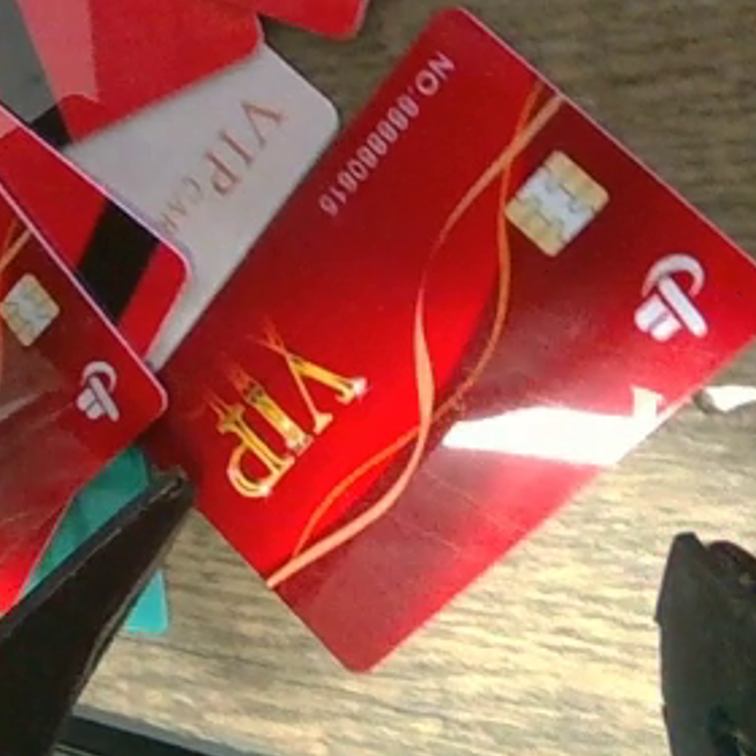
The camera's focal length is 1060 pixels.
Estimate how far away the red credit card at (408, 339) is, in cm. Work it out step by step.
Actual span: about 5.3 cm
Edges: (277, 224), (577, 487)
Apparent span = sqrt((577 - 277)^2 + (487 - 224)^2) = 399 px
Depth = focal length * actual span / apparent span = 1060 * 5.3 / 399 = 14.1 cm
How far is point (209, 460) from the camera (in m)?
0.163
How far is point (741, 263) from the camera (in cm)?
12.0
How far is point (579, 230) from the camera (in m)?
0.128
